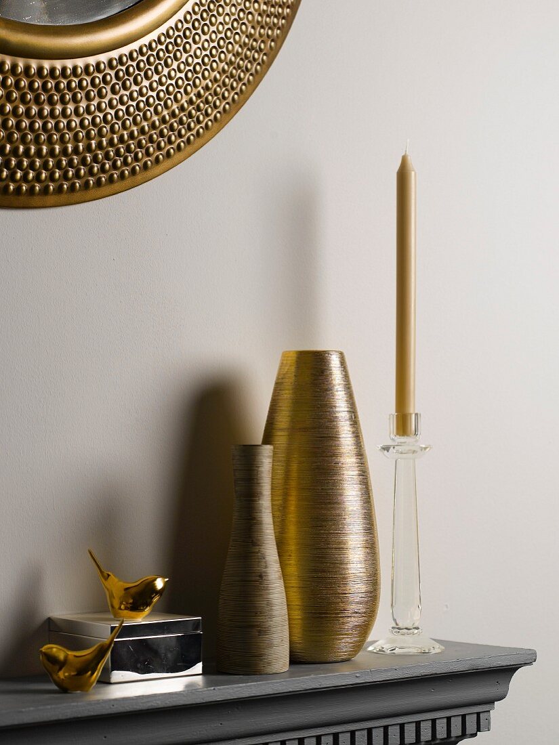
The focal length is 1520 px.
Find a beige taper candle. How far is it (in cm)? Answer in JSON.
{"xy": [406, 292], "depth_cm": 167.3}
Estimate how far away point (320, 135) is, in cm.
175.3
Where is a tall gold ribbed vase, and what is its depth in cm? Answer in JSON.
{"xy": [322, 508], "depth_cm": 156.0}
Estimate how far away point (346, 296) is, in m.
1.760
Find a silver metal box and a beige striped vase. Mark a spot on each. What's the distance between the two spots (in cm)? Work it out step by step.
Silver metal box: pixel (135, 645), depth ~ 145.0 cm
Beige striped vase: pixel (253, 574), depth ~ 150.6 cm
Difference across the image ~ 12.6 cm
Depth difference = 150.6 - 145.0 = 5.6 cm
Straight-line distance = sqrt(difference across the image**2 + depth difference**2) = sqrt(12.6**2 + 5.6**2) = 13.8 cm
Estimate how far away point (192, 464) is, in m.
1.633
